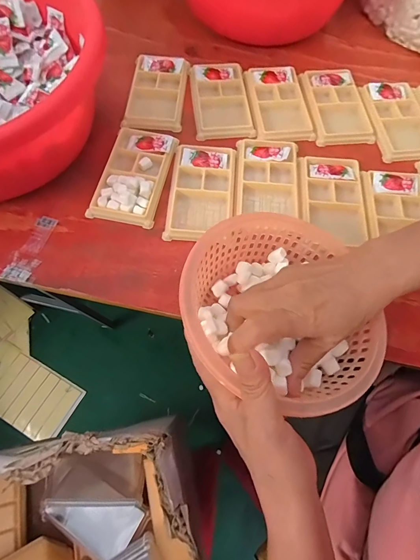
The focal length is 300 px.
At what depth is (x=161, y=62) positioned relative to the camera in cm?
43.5

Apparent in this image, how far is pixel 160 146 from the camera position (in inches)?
15.04

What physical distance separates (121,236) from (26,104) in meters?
0.200

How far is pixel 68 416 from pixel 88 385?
0.095 metres

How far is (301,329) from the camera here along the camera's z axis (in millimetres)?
218

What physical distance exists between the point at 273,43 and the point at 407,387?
0.514m

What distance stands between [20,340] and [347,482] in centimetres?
96.2

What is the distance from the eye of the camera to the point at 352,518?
0.288m

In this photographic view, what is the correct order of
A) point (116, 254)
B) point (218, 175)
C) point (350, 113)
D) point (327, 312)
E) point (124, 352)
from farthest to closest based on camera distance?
point (124, 352) > point (350, 113) > point (218, 175) > point (116, 254) > point (327, 312)

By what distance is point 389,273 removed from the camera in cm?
22.7

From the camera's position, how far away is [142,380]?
3.026ft

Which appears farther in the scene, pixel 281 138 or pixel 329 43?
pixel 329 43

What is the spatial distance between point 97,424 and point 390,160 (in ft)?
3.084

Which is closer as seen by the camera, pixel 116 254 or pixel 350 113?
pixel 116 254

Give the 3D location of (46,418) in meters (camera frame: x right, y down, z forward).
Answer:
(-0.465, 0.393, 0.862)

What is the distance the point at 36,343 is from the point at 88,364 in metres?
0.179

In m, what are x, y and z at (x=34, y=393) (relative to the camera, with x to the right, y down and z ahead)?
(-0.512, 0.333, 0.886)

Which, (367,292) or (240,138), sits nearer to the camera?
(367,292)

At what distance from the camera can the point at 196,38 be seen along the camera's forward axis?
47.4 centimetres

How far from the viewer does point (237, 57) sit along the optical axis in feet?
1.562

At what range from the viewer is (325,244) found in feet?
0.956

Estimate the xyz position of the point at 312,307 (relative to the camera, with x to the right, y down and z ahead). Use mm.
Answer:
(75, 20, 220)

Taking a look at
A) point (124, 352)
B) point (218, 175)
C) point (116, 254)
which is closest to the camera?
point (116, 254)
